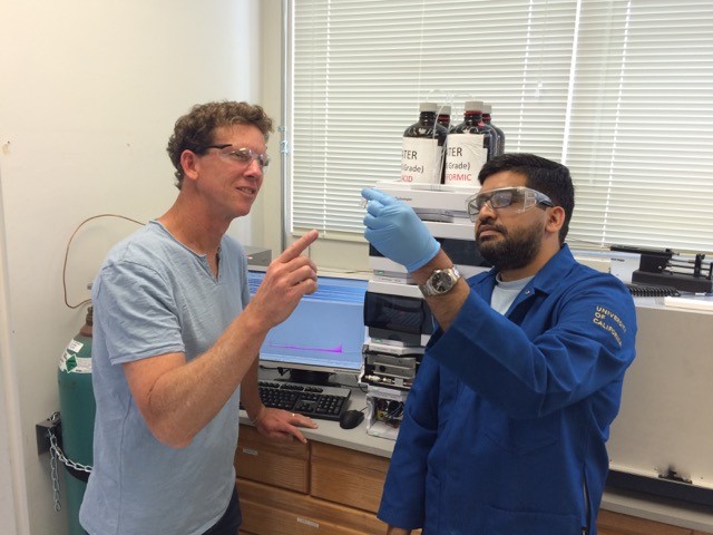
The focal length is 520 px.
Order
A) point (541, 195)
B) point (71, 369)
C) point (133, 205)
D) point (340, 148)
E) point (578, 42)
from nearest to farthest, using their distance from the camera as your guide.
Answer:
point (541, 195) → point (71, 369) → point (133, 205) → point (578, 42) → point (340, 148)

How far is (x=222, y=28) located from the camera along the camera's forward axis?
259 centimetres

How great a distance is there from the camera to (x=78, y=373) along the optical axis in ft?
5.54

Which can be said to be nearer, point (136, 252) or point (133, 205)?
point (136, 252)

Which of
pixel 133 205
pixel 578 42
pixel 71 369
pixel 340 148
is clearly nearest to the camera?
pixel 71 369

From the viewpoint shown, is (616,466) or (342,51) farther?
(342,51)

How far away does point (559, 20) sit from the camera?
249 centimetres

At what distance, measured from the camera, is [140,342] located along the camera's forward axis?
3.62ft

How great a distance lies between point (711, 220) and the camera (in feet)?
7.88

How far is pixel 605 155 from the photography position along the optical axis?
2.53 m

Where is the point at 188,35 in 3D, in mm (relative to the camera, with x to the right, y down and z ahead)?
(-753, -1044, 2355)

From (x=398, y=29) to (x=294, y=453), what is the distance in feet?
6.97

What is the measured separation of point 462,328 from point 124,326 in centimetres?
71

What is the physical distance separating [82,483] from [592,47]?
276cm

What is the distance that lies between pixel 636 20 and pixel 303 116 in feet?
5.59

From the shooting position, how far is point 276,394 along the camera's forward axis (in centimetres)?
206

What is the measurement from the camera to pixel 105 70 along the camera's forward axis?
191 centimetres

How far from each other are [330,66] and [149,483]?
231cm

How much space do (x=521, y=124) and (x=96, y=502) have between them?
236cm

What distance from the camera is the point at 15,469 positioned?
5.00 ft

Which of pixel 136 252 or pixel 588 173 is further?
pixel 588 173

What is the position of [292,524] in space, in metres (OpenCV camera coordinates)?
(-0.24, 0.95, 1.94)

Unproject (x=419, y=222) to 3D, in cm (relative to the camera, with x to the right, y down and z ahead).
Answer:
(12, -8, 97)
